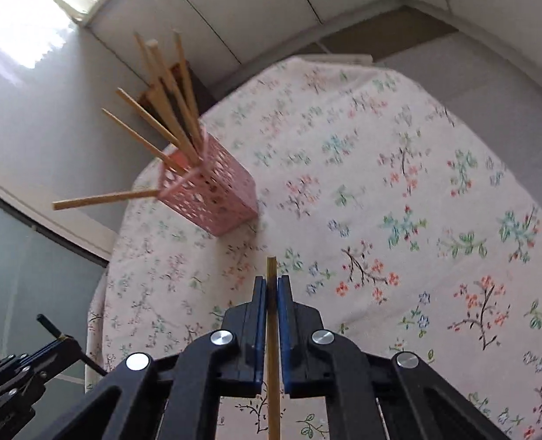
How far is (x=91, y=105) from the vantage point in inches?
28.25

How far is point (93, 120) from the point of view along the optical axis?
711mm

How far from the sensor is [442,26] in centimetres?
66.9

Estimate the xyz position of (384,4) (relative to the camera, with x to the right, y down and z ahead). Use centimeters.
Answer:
(51.6, -98.3, 85.5)

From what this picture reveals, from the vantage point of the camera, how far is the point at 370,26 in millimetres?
882

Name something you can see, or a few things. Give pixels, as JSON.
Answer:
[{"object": "wooden chopstick", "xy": [272, 367]}]

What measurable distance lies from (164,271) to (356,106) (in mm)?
349

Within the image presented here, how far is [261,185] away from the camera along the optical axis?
341 mm

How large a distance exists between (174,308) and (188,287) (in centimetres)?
3.5

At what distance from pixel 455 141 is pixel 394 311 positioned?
0.181m

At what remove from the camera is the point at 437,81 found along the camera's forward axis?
0.582 metres

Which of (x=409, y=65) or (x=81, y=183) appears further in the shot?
(x=409, y=65)

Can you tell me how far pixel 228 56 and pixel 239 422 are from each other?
4.105ft

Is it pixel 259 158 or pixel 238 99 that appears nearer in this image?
pixel 259 158

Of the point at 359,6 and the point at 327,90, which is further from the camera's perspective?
the point at 359,6

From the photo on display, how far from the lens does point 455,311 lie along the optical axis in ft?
0.531

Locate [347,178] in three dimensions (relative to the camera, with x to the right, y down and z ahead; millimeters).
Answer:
(80, -44, 275)

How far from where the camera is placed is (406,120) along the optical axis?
0.873 feet
